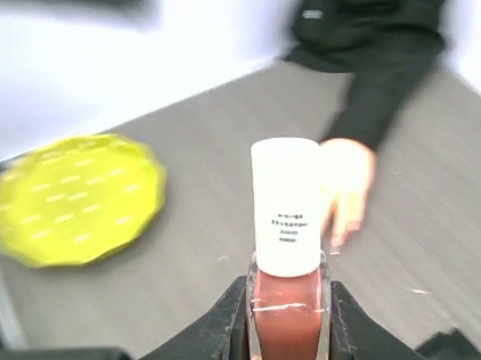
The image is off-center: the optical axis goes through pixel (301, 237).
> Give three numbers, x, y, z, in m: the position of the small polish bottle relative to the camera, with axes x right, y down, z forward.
[-0.003, 0.011, 0.109]
